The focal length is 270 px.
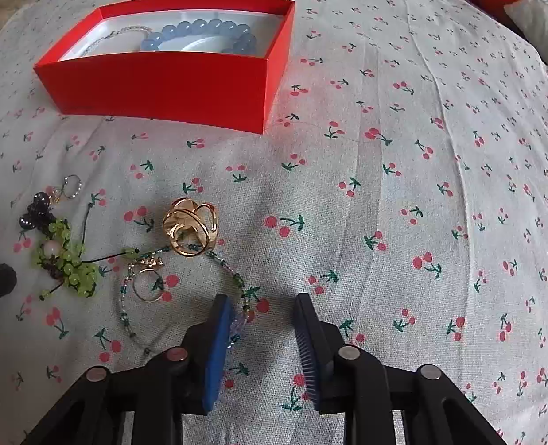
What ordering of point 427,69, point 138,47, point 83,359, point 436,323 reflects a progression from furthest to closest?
point 427,69
point 138,47
point 436,323
point 83,359

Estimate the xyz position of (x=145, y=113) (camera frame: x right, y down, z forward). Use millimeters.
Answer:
(-86, -74, 159)

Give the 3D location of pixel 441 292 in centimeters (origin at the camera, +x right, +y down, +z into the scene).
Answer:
(9.0, 3.7, 12.3)

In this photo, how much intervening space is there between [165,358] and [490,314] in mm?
170

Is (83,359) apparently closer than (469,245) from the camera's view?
Yes

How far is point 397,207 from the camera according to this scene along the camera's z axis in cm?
14.1

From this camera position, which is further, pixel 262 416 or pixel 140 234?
pixel 140 234

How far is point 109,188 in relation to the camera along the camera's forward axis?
138 millimetres

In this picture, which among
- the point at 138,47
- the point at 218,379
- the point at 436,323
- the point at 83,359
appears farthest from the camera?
the point at 138,47

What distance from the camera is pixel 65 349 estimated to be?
0.315ft

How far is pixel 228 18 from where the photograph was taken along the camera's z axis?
0.157 m

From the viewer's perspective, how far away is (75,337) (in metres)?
0.100

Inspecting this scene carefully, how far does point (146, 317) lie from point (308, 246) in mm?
84

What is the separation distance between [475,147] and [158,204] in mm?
232

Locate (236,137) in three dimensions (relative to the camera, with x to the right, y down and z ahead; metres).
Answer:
(-0.022, -0.052, 0.158)

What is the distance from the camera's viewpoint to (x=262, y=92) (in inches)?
5.20

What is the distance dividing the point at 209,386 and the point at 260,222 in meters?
0.083

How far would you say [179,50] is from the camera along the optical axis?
0.148m

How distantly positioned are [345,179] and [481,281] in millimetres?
105

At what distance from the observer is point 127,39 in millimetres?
154

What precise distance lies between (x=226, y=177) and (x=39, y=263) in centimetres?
12.5

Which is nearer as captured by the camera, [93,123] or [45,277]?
[45,277]

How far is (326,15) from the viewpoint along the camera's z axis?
0.774 ft
